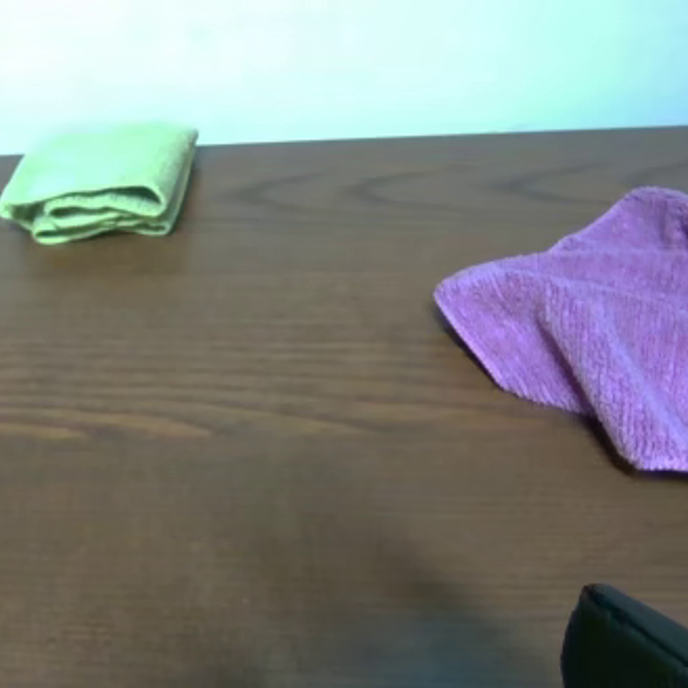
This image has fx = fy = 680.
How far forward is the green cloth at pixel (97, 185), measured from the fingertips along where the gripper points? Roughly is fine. 39cm.
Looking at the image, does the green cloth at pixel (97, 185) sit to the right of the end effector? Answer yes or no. no
